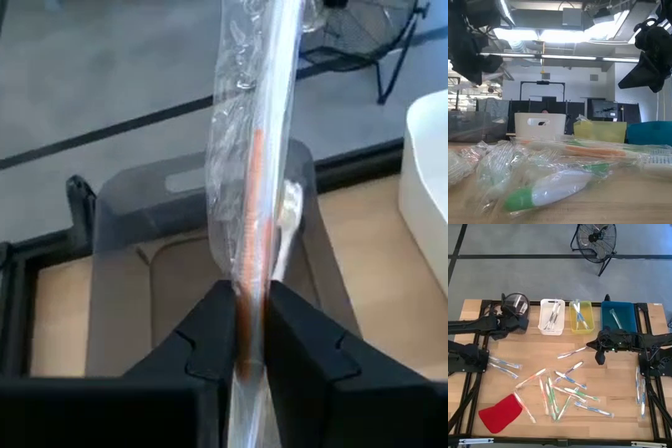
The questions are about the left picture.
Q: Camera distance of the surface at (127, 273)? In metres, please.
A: 0.316
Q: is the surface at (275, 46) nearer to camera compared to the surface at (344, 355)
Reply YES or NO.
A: NO
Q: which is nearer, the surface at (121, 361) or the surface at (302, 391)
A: surface at (302, 391)
